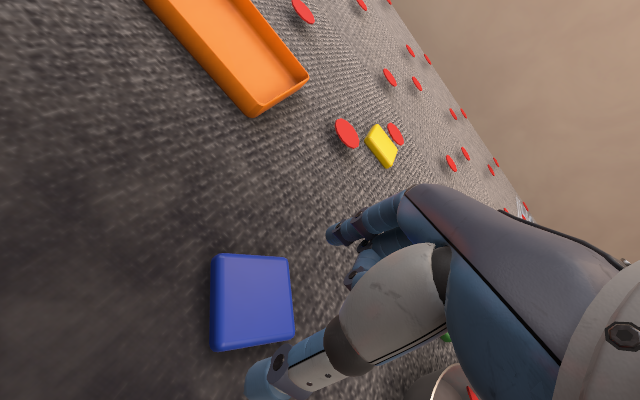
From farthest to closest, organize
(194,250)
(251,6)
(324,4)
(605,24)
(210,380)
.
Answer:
1. (605,24)
2. (324,4)
3. (251,6)
4. (194,250)
5. (210,380)

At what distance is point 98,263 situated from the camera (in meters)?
0.18

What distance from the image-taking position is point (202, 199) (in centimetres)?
24.5

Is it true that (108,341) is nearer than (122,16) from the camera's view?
Yes

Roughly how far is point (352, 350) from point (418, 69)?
1174 mm

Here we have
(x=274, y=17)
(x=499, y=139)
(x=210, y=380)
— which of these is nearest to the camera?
(x=210, y=380)

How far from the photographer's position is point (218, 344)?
7.57 inches

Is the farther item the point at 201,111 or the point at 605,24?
the point at 605,24

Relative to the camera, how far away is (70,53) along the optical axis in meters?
0.22

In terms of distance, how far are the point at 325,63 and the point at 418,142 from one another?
32.1 cm

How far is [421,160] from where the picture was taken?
2.204ft

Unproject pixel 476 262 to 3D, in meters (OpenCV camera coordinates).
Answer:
(0.036, 0.014, 0.065)

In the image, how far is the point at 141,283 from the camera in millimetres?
190

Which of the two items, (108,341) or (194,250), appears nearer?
(108,341)

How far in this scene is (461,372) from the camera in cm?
35.5

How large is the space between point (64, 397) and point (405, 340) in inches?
7.22

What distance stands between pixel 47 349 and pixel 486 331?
0.21 metres

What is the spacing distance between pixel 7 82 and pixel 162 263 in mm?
154

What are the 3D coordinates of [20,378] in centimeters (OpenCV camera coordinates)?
(-14.8, 8.8, 14.0)

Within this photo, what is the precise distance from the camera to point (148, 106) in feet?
0.81

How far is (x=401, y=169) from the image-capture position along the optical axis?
0.57m

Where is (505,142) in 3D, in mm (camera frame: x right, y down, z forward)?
(1031, -320, 1565)

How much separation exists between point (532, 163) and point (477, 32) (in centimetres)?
77.4
